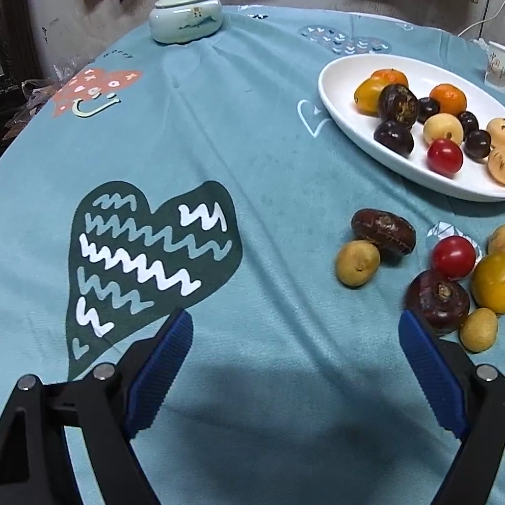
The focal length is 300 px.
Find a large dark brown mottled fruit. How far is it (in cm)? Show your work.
Location: (388, 230)
Edge pixels: (377, 246), (392, 213)
Span in pixels = √((392 − 377)² + (246 − 213)²) = 36 px
True span ≈ 2.2 cm
Depth = focal length × true span ÷ span in pixels = 300 × 2.2 ÷ 36 = 18.3 cm
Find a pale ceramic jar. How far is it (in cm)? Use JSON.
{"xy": [184, 15], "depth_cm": 38.2}
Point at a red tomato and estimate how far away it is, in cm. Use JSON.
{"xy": [454, 255], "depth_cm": 17.5}
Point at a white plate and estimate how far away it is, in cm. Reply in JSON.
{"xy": [342, 75], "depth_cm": 30.6}
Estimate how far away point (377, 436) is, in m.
0.128
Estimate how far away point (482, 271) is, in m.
0.167
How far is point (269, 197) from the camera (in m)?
0.221
